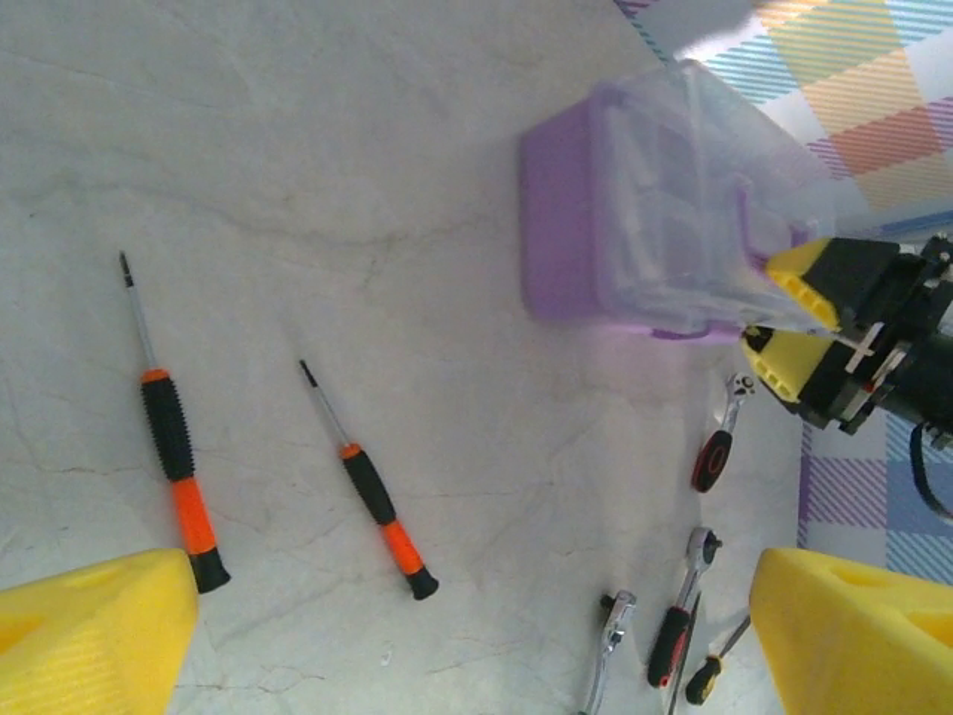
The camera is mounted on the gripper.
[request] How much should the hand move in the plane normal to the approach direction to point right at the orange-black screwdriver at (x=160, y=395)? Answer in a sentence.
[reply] It's 12.5cm to the left and 4.4cm down in the gripper's frame.
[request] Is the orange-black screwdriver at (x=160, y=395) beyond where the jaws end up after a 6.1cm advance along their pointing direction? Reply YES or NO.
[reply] YES
